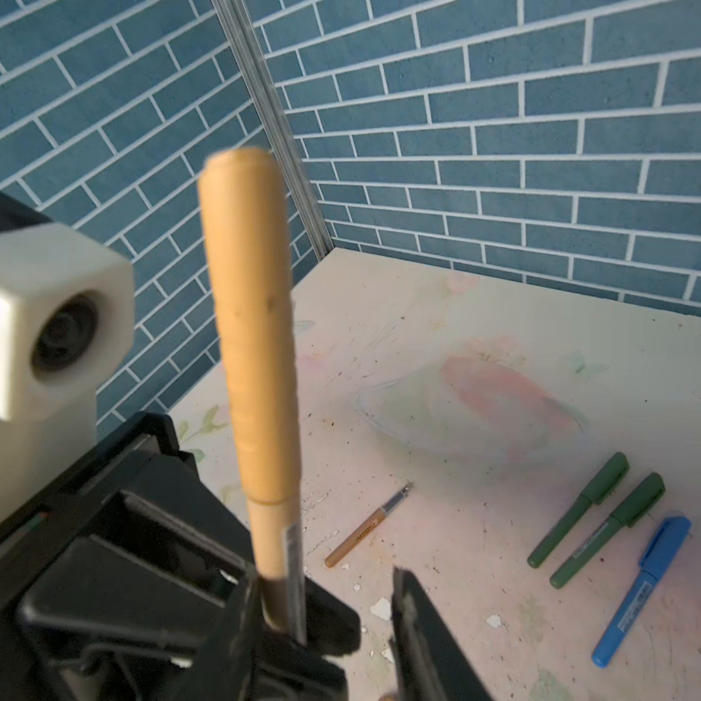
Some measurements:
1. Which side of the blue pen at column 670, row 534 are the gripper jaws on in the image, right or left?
left
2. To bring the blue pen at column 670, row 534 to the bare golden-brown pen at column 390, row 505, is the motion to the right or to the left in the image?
left
